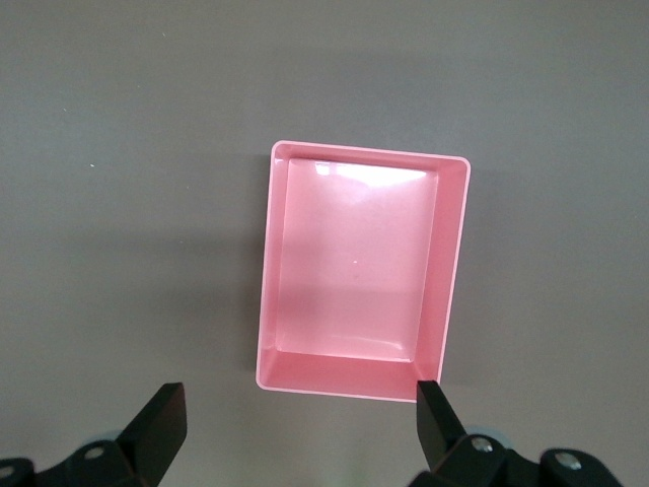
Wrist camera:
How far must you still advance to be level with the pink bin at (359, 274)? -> ~42.5 cm
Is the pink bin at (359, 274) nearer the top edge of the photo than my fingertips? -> yes
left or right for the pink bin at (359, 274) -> right
